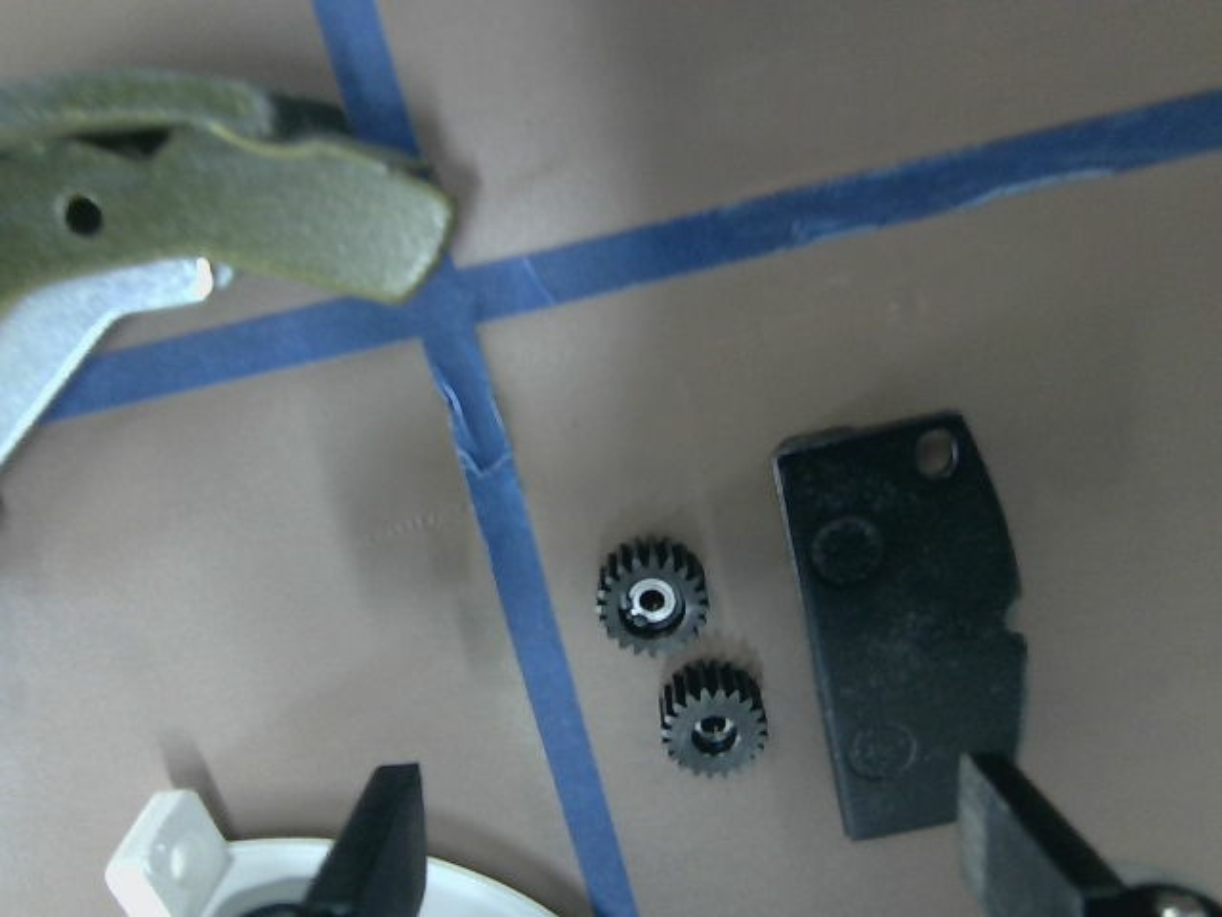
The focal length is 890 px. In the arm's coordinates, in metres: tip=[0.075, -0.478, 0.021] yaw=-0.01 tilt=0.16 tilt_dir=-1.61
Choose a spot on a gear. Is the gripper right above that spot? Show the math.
Gear: at (715, 725)
Spot straight below the gripper: (678, 717)
Offset right in the image ≈ 0.008 m
Offset up in the image ≈ -0.004 m
Image right, in the arm's axes = (cos(yaw), sin(yaw)) = (cos(-0.01), sin(-0.01)) = (1.000, -0.010)
Image up, in the arm's axes = (-sin(yaw), cos(yaw)) = (0.010, 1.000)
Move = offset right × image right + offset up × image up = 0.008 × (1.000, -0.010) + (-0.004) × (0.010, 1.000) = (0.008, -0.004) m
New position = tip + move = (0.075, -0.478) + (0.008, -0.004) = (0.083, -0.482) m
Length of the move = √(0.008² + (-0.004)²) = 0.009 m
Lined up (within 0.02 m)? 0.009 < 0.02, so yes
